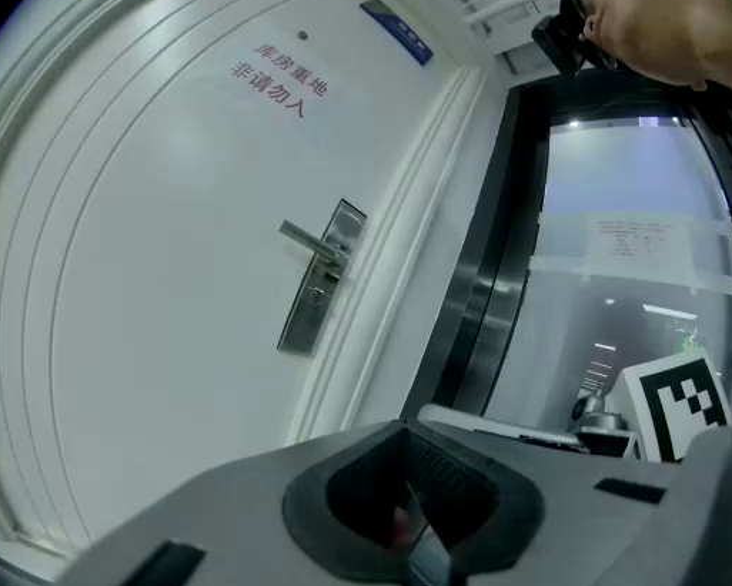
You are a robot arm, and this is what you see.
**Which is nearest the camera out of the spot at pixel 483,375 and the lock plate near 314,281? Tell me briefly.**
Should be the lock plate near 314,281.

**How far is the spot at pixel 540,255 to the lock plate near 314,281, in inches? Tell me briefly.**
Close to 27.0 inches.

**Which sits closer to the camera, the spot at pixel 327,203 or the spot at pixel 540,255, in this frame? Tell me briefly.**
The spot at pixel 327,203 sits closer.

